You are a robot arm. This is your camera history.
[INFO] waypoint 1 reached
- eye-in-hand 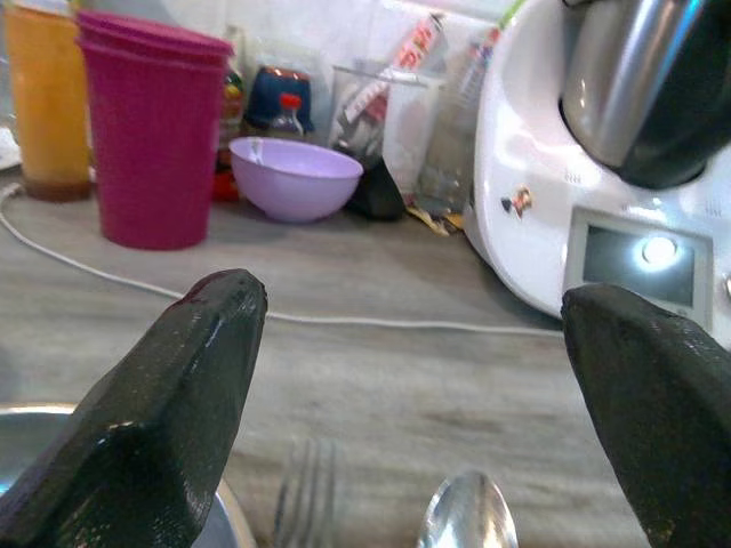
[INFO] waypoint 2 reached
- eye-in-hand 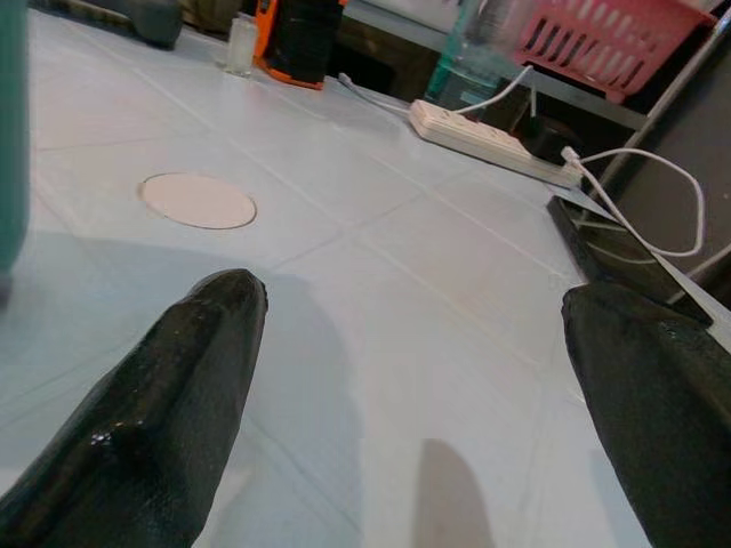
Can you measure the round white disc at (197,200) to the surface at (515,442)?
0.161m
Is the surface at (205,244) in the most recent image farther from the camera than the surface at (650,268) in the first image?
no
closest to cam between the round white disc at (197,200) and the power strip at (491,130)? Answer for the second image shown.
the round white disc
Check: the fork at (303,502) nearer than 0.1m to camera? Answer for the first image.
no
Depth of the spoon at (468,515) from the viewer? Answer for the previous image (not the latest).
0.188m
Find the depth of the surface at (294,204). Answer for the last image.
0.237m
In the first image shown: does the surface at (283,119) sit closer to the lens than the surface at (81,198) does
no
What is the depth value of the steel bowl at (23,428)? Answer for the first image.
0.171m
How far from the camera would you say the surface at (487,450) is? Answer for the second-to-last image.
0.244m
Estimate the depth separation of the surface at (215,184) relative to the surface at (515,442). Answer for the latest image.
0.077m
